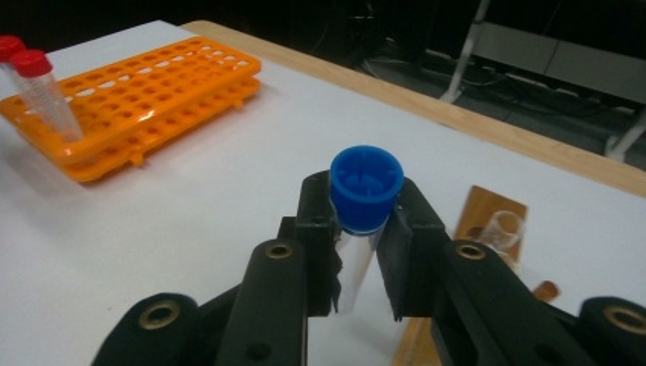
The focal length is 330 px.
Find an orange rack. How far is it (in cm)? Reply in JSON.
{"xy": [143, 98], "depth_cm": 33.4}
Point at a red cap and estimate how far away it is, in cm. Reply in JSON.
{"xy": [29, 61], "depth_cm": 22.7}
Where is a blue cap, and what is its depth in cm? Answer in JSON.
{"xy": [366, 173], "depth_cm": 9.1}
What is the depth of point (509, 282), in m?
0.06
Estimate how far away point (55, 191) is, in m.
0.30
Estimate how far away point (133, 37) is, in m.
0.55
